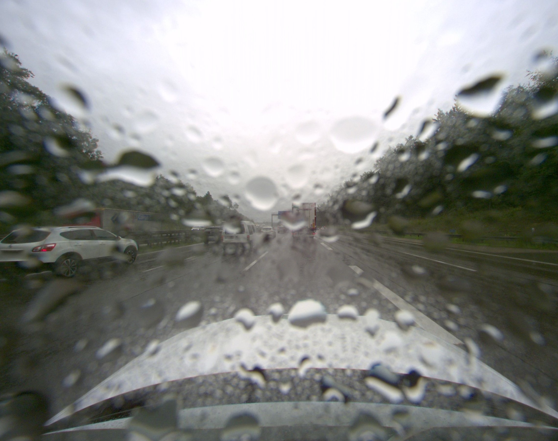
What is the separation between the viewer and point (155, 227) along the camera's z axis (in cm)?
4442

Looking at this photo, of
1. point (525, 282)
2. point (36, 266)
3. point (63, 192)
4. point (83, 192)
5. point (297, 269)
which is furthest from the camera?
point (83, 192)

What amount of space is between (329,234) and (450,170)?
775 inches

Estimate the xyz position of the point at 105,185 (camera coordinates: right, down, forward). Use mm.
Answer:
(-46747, -9265, 69157)

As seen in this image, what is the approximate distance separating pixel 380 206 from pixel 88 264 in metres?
66.1

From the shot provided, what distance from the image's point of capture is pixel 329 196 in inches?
979

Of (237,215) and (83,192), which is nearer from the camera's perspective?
(237,215)

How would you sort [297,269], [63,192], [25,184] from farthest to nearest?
[63,192]
[25,184]
[297,269]

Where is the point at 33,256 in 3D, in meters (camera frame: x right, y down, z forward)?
(-6.64, 0.98, 7.04)

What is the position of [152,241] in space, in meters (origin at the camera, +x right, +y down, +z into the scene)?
(-8.78, 1.46, 17.43)

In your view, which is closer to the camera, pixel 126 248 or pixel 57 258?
pixel 57 258

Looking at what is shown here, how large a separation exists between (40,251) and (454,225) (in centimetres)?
3071

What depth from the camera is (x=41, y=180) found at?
42750 millimetres

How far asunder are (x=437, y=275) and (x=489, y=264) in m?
3.81

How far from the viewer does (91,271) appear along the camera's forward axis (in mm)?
8603

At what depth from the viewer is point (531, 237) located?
14093 millimetres

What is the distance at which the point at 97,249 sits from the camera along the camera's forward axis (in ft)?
29.1

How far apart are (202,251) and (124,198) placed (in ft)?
205

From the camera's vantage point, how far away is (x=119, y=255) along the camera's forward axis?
9.77 m

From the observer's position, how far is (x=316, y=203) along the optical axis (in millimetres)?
25164

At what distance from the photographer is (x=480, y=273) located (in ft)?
22.4

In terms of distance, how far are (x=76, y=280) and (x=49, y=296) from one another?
2.43 feet

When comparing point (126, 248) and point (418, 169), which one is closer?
point (126, 248)
